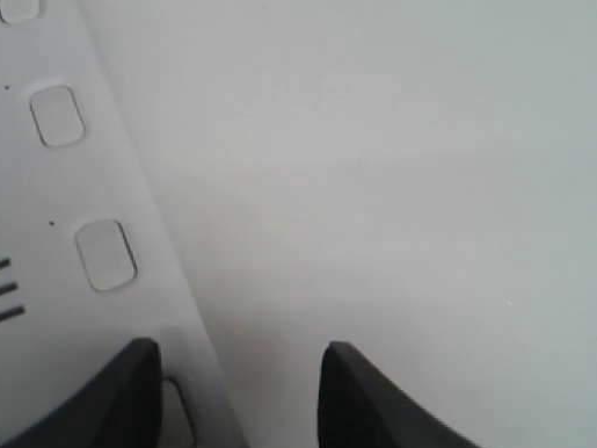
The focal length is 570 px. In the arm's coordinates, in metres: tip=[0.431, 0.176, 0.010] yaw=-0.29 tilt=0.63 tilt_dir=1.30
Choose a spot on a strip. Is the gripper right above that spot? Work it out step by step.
Strip: at (11, 313)
Going straight down, the gripper lands at: (240, 414)
Offset right in the image ≈ -0.052 m
Offset up in the image ≈ 0.021 m
Image right, in the arm's axes = (cos(yaw), sin(yaw)) = (cos(-0.29), sin(-0.29)) = (0.958, -0.286)
Image up, in the arm's axes = (-sin(yaw), cos(yaw)) = (0.286, 0.958)
Move = offset right · image right + offset up · image up = -0.052 · (0.958, -0.286) + 0.021 · (0.286, 0.958) = (-0.044, 0.035) m
Target = tip + move = (0.431, 0.176) + (-0.044, 0.035) = (0.387, 0.211) m
Distance to move = √((-0.044)² + 0.035²) = 0.056 m
Lined up (within 0.02 m)? 0.056 ≥ 0.02, so no
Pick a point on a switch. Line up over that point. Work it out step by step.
Switch: at (107, 255)
Going straight down, the gripper lands at: (240, 414)
Offset right in the image ≈ -0.032 m
Offset up in the image ≈ 0.035 m
Image right, in the arm's axes = (cos(yaw), sin(yaw)) = (cos(-0.29), sin(-0.29)) = (0.958, -0.286)
Image up, in the arm's axes = (-sin(yaw), cos(yaw)) = (0.286, 0.958)
Move = offset right · image right + offset up · image up = -0.032 · (0.958, -0.286) + 0.035 · (0.286, 0.958) = (-0.021, 0.043) m
Target = tip + move = (0.431, 0.176) + (-0.021, 0.043) = (0.410, 0.219) m
Distance to move = √((-0.021)² + 0.043²) = 0.048 m
Lined up already (within 0.02 m)? 0.048 ≥ 0.02, so no
